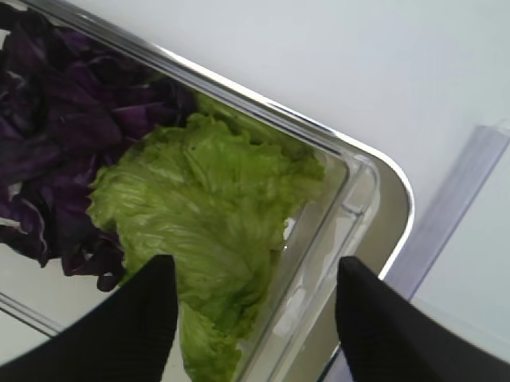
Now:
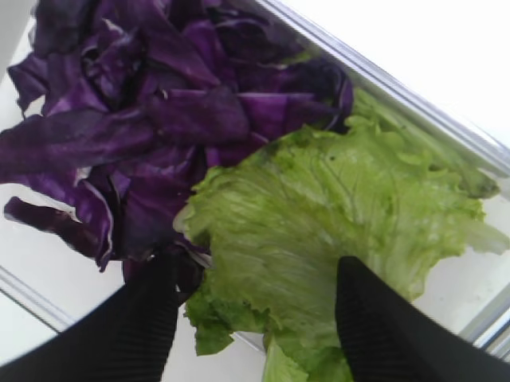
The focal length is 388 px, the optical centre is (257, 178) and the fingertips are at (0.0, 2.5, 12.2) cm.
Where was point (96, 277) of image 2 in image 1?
[46, 275]
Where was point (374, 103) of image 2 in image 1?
[212, 103]
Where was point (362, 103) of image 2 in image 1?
[203, 103]
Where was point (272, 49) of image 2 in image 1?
[130, 74]
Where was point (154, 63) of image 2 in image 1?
[50, 97]
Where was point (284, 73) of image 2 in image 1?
[147, 90]
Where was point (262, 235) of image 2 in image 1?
[151, 214]
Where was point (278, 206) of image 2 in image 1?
[155, 189]
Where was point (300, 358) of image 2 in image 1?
[207, 311]
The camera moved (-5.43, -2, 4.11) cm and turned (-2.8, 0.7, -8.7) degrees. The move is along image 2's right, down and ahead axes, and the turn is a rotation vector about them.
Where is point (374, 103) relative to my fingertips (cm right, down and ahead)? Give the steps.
Same point in image 1: (212, 103)
Lens distortion: small
Without the rotation = (212, 103) rotated by (2.8, -0.7, 8.7) degrees = (220, 77)
Disparity in x = 220 - 374 = -154 px
Pixels from centre = 220 - 257 = -37 px
Depth = (focal length * move right - pixels from centre * move ahead) / disparity = (388 * (-5.43) - (-37) * 4.11) / (-154) = (-2106.84 - (-152.07)) / (-154) = -1954.77 / (-154) = 12.7 cm
Right of the camera = (x - centre x) * depth / focal length = (374 - 257) * 12.7 / 388 = 3.8 cm
Down from the camera = (y - centre y) * depth / focal length = (103 - 178) * 12.7 / 388 = -2.5 cm
From the fingertips = (right, down, depth) - fingertips = (3.8, -2.5, 12.7) - (0.0, 2.5, 12.2) = (3.8, -5.0, 0.5) cm
Between the fingers? no
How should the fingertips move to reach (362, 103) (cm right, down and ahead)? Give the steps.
Same point in image 1: (203, 103)
Lens distortion: small
Without the rotation = (203, 103) rotated by (2.8, -0.7, 8.7) degrees = (211, 75)
Disparity in x = 211 - 362 = -151 px
Pixels from centre = 211 - 257 = -46 px
Depth = (focal length * move right - pixels from centre * move ahead) / disparity = (388 * (-5.43) - (-46) * 4.11) / (-151) = (-2106.84 - (-189.06)) / (-151) = -1917.78 / (-151) = 12.7 cm
Right of the camera = (x - centre x) * depth / focal length = (362 - 257) * 12.7 / 388 = 3.4 cm
Down from the camera = (y - centre y) * depth / focal length = (103 - 178) * 12.7 / 388 = -2.5 cm
From the fingertips = (right, down, depth) - fingertips = (3.4, -2.5, 12.7) - (0.0, 2.5, 12.2) = (3.4, -5.0, 0.5) cm
Between the fingers? no
